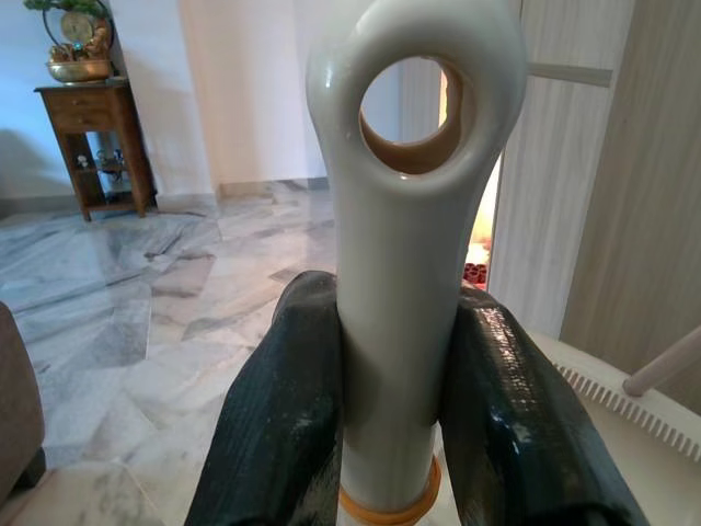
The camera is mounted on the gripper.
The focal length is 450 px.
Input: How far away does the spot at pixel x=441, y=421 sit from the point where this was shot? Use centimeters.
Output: The spot at pixel x=441, y=421 sits about 8.4 centimeters away.
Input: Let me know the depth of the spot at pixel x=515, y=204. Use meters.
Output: I'd say 1.059 meters.
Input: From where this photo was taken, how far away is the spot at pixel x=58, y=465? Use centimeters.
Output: Close to 99.4 centimeters.
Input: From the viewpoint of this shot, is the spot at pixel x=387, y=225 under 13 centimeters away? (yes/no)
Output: Yes
